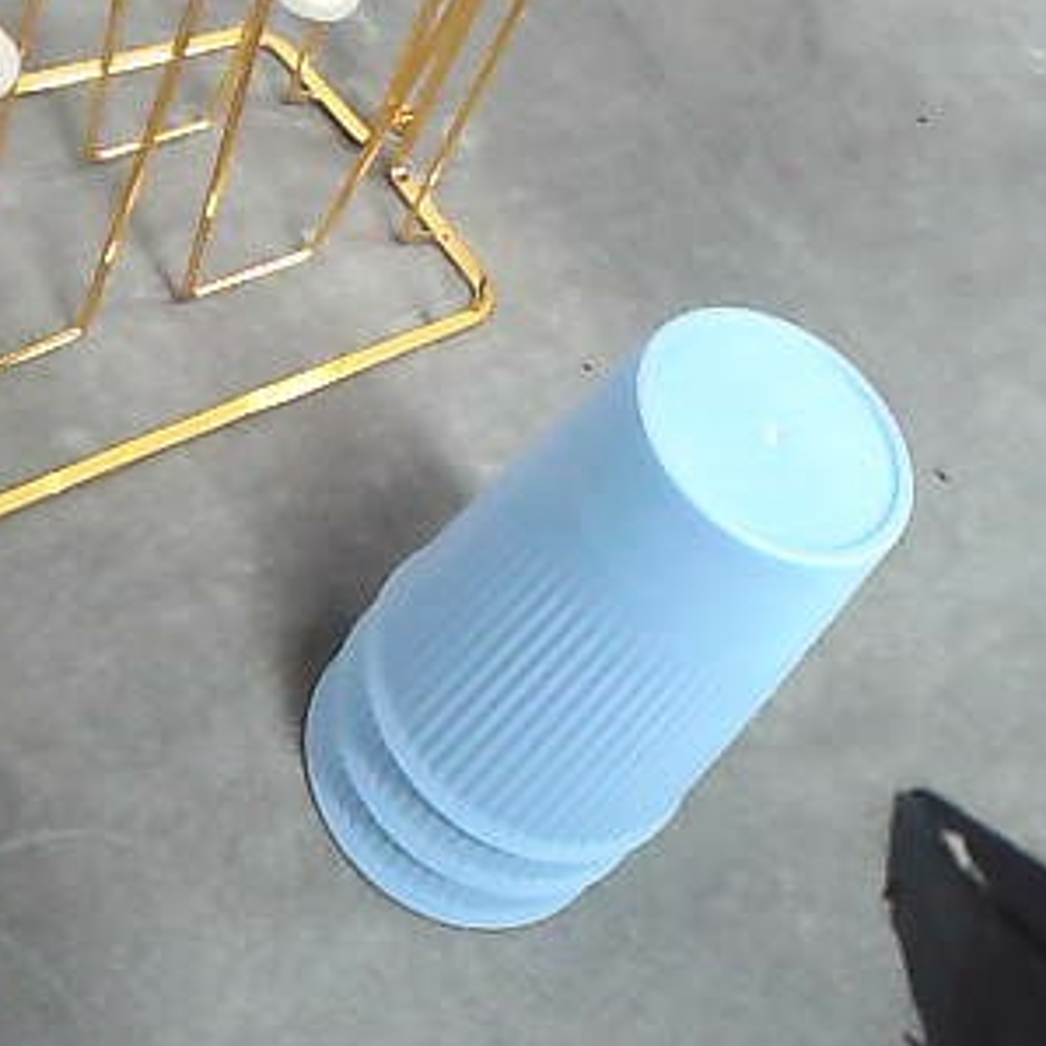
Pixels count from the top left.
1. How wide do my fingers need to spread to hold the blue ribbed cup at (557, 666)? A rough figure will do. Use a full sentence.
In reality, the blue ribbed cup at (557, 666) is 7 centimeters wide.
